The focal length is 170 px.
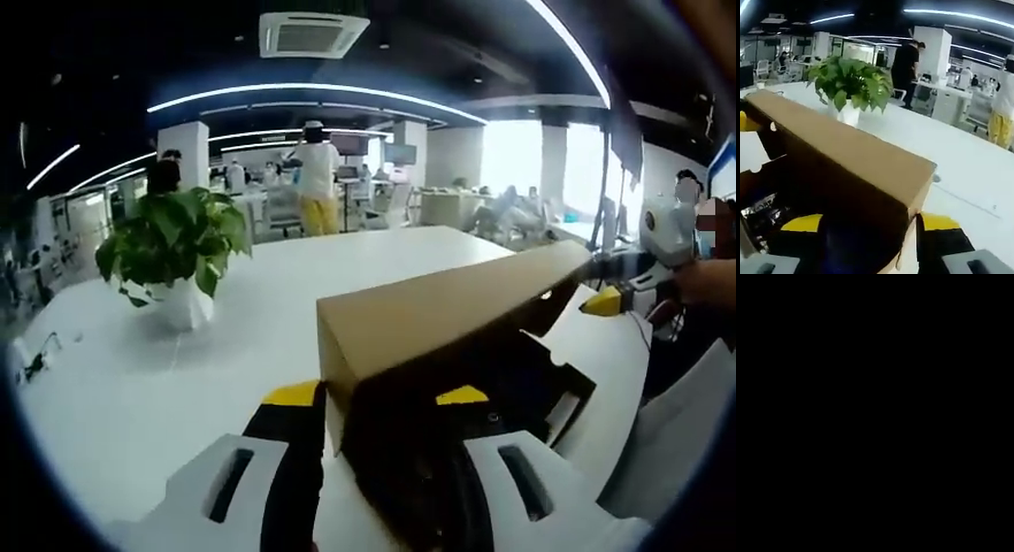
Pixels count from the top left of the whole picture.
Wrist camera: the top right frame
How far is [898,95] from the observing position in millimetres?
3206

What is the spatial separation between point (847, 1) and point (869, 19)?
1.339m

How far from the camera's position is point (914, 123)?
0.919 metres

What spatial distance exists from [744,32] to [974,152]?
23.559 ft

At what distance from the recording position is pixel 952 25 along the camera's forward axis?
13.200 feet

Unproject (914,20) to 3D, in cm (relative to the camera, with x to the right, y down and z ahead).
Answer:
(117.7, -356.2, 438.9)

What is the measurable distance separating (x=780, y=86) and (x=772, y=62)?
5.335 metres

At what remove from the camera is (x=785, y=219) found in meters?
0.253

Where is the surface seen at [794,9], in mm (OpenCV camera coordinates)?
(-2478, -3984, 3894)

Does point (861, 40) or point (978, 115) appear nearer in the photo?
point (978, 115)

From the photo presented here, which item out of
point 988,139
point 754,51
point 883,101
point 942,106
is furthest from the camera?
point 754,51

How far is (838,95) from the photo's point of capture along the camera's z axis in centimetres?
58.6

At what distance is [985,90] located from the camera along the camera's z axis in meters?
4.947

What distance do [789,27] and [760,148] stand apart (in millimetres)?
6872

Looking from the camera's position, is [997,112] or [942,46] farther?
[942,46]

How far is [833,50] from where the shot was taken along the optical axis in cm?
591.0

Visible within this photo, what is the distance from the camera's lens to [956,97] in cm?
286.8

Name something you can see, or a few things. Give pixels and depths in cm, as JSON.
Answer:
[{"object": "table", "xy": [1001, 183], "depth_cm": 50.0}, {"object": "potted green plant", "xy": [850, 83], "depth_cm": 62.7}]
